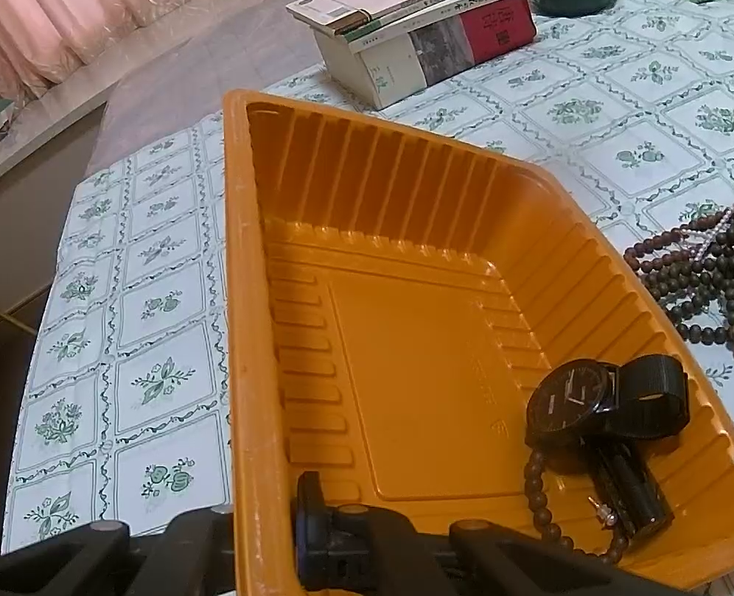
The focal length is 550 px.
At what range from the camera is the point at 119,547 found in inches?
2.84

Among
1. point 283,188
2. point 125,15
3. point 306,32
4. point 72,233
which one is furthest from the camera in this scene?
point 125,15

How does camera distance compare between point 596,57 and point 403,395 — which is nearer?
point 403,395

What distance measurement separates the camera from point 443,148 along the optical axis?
1.022 feet

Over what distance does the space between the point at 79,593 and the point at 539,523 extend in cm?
19.0

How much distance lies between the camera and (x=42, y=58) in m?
1.662

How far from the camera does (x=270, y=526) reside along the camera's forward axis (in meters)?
0.104

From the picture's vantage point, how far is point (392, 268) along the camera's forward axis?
0.306m

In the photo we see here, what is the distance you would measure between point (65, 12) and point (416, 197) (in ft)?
6.507

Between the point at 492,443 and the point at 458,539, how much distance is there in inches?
5.94

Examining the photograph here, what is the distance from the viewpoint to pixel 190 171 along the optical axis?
60.5cm

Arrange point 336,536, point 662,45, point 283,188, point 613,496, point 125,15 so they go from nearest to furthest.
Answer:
point 336,536
point 613,496
point 283,188
point 662,45
point 125,15

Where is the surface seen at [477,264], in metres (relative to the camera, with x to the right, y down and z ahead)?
(0.071, -0.022, 0.346)

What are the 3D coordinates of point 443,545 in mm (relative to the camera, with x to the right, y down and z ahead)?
(15, 44, 92)

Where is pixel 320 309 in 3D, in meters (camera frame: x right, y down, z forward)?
(-0.022, 0.005, 0.259)

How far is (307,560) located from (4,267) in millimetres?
1702

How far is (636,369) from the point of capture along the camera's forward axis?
211 millimetres

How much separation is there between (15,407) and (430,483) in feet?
4.660

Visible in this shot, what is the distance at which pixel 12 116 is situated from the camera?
164.9cm

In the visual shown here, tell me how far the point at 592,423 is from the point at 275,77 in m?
0.678

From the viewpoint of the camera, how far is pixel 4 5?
4.899 feet

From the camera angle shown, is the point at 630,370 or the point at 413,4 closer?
the point at 630,370

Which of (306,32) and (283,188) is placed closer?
(283,188)
